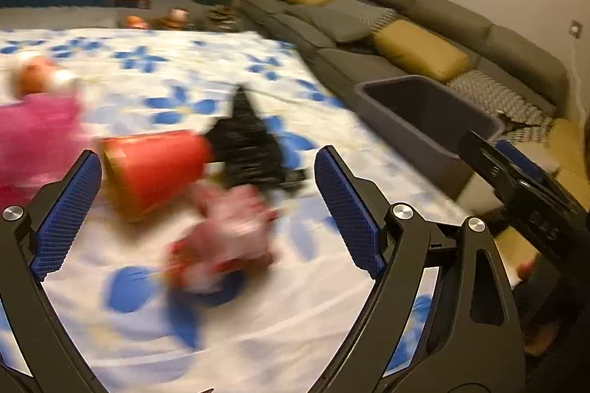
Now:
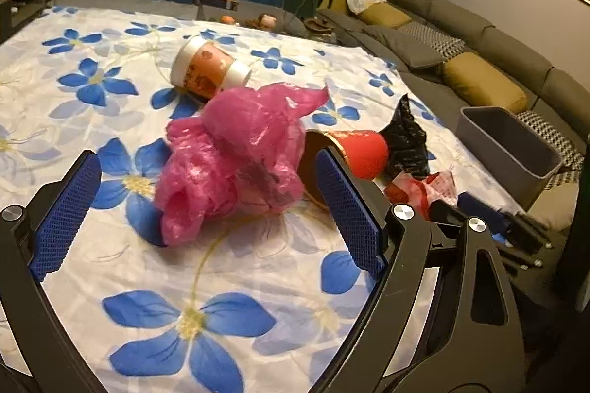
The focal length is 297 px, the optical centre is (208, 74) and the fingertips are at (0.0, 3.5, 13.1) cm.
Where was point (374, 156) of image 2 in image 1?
[177, 162]
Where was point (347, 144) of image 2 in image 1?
[135, 151]
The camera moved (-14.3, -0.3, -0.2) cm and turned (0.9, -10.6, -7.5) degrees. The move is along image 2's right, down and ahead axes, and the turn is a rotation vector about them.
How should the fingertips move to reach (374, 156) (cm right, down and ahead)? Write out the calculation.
Match in image 1: (177, 162)
Lens distortion: too large to triangulate
Depth by eye ~ 23.4 cm
Right of the camera ~ 15.3 cm
Down from the camera ~ 7.5 cm
From the fingertips = (right, down, depth) - fingertips = (15.3, 7.5, 23.4) - (0.0, 3.5, 13.1) = (15.3, 4.0, 10.3) cm
Between the fingers? no
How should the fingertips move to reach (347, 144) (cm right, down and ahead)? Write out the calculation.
Match in image 1: (135, 151)
Lens distortion: too large to triangulate
Depth by eye ~ 22.6 cm
Right of the camera ~ 11.8 cm
Down from the camera ~ 5.9 cm
From the fingertips = (right, down, depth) - fingertips = (11.8, 5.9, 22.6) - (0.0, 3.5, 13.1) = (11.8, 2.4, 9.5) cm
Between the fingers? no
